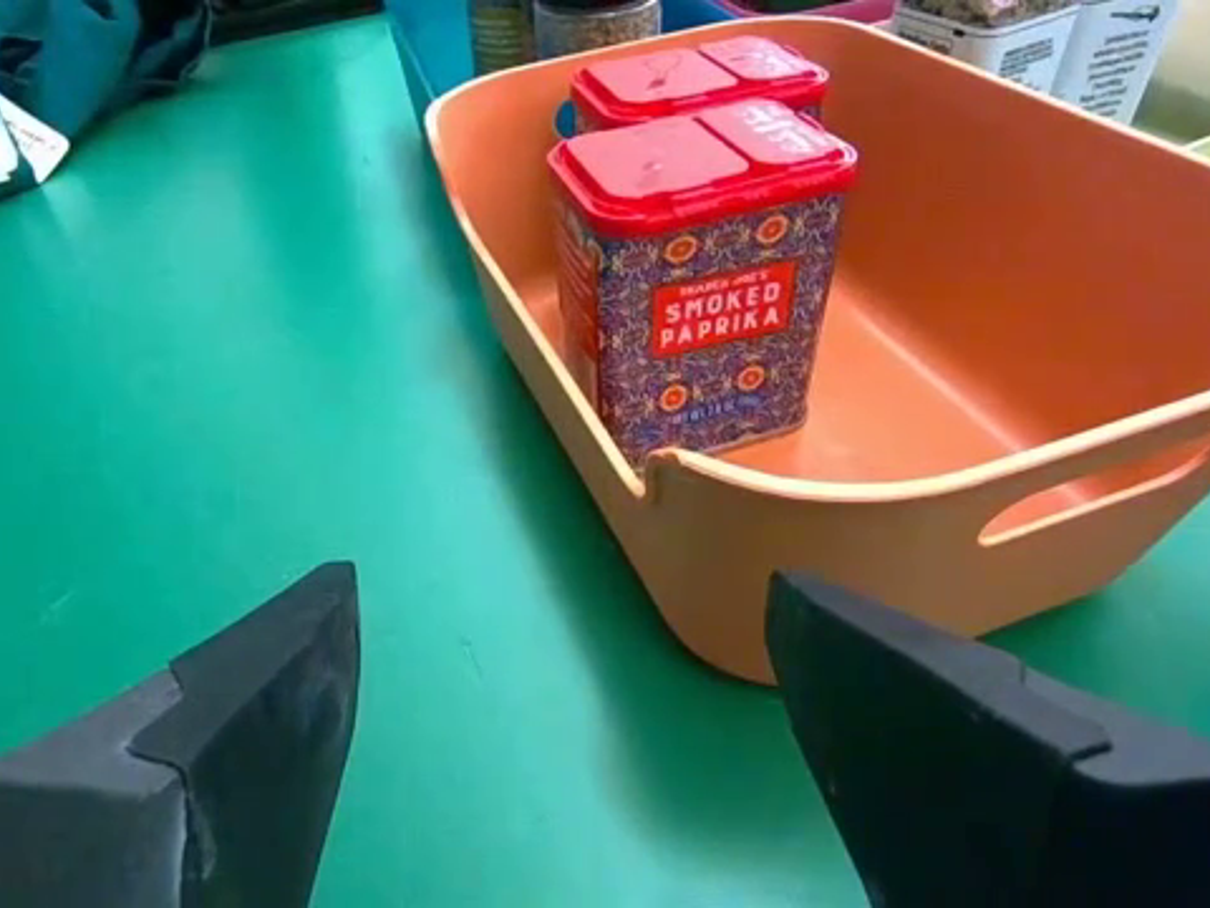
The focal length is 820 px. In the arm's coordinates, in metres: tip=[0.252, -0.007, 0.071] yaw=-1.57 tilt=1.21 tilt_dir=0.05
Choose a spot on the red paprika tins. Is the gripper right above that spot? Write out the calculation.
Red paprika tins: at (699, 240)
Going straight down, the gripper lands at: (597, 874)
Gap right in the picture ≈ 0.036 m
Gap up in the picture ≈ 0.104 m
Picture right, in the arm's axes = (cos(yaw), sin(yaw)) = (cos(-1.57), sin(-1.57)) = (0.001, -1.000)
Picture up, in the arm's axes = (-sin(yaw), cos(yaw)) = (1.000, 0.001)
Move = gap right * picture right + gap up * picture up = 0.036 * (0.001, -1.000) + 0.104 * (1.000, 0.001) = (0.104, -0.036) m
Target = tip + move = (0.252, -0.007) + (0.104, -0.036) = (0.356, -0.043) m
Length of the move = sqrt(0.104^2 + (-0.036)^2) = 0.110 m
Lined up (within 0.02 m)? 0.110 >= 0.02, so no
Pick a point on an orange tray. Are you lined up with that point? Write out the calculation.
Orange tray: at (886, 528)
Going straight down, the gripper lands at: (597, 874)
Gap right in the picture ≈ 0.048 m
Gap up in the picture ≈ 0.016 m
Picture right, in the arm's axes = (cos(yaw), sin(yaw)) = (cos(-1.57), sin(-1.57)) = (0.001, -1.000)
Picture up, in the arm's axes = (-sin(yaw), cos(yaw)) = (1.000, 0.001)
Move = gap right * picture right + gap up * picture up = 0.048 * (0.001, -1.000) + 0.016 * (1.000, 0.001) = (0.016, -0.048) m
Target = tip + move = (0.252, -0.007) + (0.016, -0.048) = (0.268, -0.055) m
Length of the move = sqrt(0.016^2 + (-0.048)^2) = 0.051 m
Lined up (within 0.02 m)? 0.051 >= 0.02, so no
